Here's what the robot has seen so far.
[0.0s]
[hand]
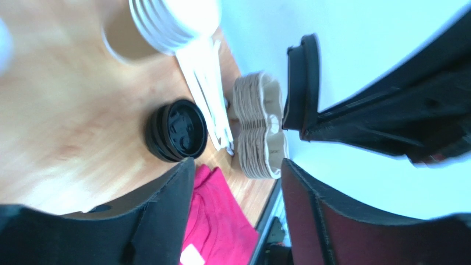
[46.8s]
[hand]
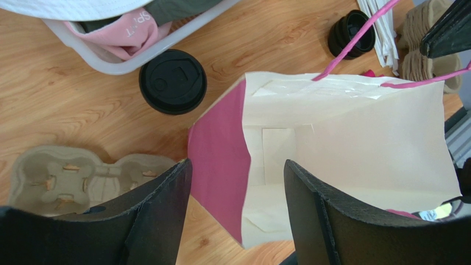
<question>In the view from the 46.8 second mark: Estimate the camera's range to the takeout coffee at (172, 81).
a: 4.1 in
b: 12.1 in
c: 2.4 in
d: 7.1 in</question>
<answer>b</answer>
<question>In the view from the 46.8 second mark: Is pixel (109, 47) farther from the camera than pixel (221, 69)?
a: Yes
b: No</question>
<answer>b</answer>
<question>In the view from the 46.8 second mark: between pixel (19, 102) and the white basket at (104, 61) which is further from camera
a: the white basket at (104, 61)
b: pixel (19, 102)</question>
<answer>b</answer>
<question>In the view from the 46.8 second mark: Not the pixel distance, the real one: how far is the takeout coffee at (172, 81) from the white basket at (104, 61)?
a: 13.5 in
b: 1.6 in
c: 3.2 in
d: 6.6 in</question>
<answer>c</answer>
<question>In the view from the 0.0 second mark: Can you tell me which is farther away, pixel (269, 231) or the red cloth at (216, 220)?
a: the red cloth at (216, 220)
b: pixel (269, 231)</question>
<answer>b</answer>
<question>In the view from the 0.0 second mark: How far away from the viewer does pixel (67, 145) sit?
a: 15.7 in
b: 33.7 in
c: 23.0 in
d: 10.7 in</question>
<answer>d</answer>
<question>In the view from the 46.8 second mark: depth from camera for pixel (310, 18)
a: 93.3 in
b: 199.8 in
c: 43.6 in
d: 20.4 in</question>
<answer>d</answer>
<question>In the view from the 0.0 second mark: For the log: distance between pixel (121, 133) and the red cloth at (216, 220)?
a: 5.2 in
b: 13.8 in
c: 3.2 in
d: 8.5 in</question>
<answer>d</answer>
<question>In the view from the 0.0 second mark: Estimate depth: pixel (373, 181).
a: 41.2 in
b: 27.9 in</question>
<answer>b</answer>
